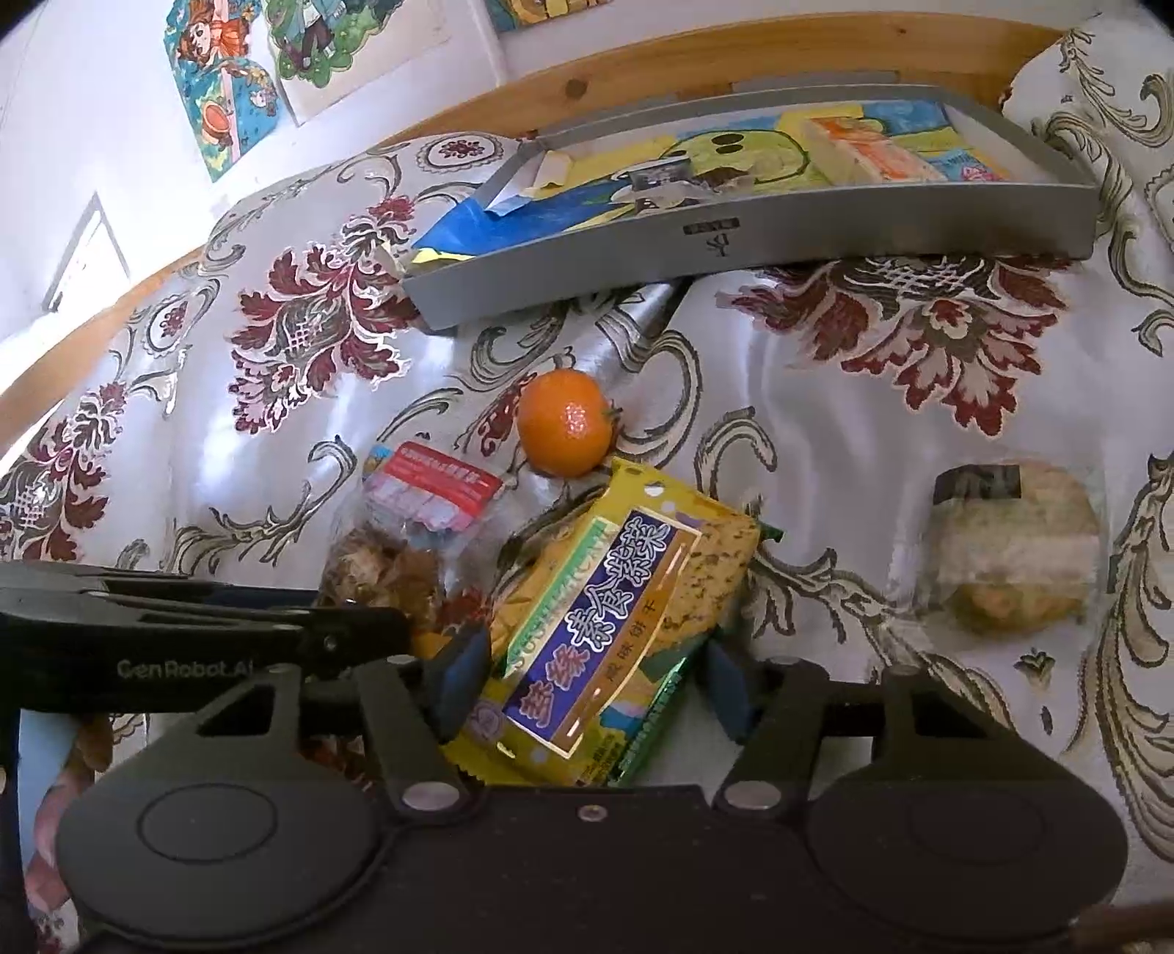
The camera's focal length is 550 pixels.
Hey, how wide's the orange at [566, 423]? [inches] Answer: ~1.3 in
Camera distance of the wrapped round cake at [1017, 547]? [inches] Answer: ~4.3 in
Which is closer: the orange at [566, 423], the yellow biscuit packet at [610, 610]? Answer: The yellow biscuit packet
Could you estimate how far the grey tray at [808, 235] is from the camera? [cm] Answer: ~19.2 cm
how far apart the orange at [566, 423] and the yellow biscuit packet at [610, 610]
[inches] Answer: ~2.5 in
